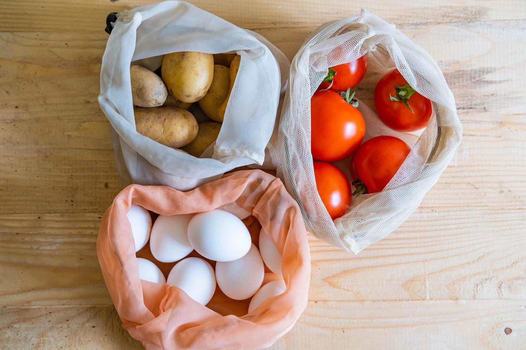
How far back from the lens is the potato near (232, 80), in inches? 20.3 inches
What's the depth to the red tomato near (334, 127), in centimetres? 51.0 centimetres
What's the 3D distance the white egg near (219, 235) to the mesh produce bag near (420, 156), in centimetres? 20.7 centimetres
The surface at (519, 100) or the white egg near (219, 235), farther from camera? the surface at (519, 100)
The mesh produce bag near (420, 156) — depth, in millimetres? 518 millimetres
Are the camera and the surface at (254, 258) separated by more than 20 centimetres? yes
